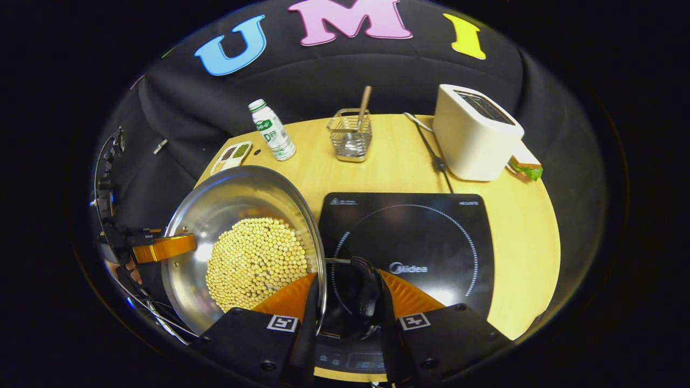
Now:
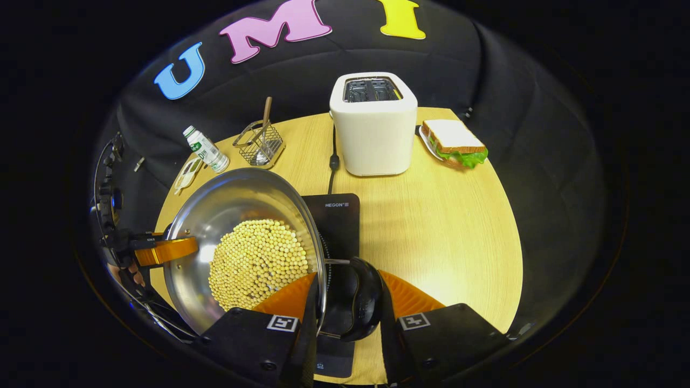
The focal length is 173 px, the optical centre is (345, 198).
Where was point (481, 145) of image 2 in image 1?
[538, 163]
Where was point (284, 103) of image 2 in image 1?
[350, 97]
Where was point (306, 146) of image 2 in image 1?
[397, 144]
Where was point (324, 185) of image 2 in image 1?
[428, 184]
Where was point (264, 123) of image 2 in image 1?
[361, 112]
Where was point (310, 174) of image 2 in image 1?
[412, 173]
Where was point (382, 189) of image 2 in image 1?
[480, 193]
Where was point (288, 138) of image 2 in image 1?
[370, 133]
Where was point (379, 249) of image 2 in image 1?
hidden
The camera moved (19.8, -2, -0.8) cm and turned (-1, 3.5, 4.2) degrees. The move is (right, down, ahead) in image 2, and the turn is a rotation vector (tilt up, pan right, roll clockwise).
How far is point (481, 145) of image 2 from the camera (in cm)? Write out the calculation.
In image 1: (538, 163)
Lens distortion: too large to triangulate
Depth by eye ≈ 23.9 cm
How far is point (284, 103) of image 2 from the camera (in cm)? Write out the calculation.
In image 1: (350, 97)
Lens distortion: too large to triangulate
Depth by eye ≈ 55.8 cm
